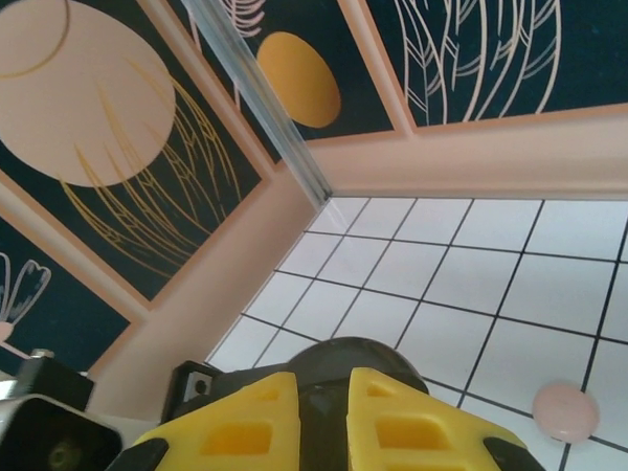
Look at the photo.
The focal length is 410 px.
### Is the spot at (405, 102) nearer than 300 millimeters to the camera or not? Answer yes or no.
No

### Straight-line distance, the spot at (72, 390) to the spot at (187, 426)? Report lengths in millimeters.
Straight-line distance, the spot at (72, 390) to the spot at (187, 426): 98 millimeters.

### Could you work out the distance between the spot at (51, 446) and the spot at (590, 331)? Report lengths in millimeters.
The direct distance between the spot at (51, 446) and the spot at (590, 331) works out to 462 millimeters.

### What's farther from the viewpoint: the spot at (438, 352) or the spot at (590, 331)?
Of the spot at (438, 352) and the spot at (590, 331), the one farther from the camera is the spot at (438, 352).

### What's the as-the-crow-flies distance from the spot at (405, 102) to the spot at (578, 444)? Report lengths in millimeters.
The segment joining the spot at (405, 102) and the spot at (578, 444) has a length of 480 millimeters.

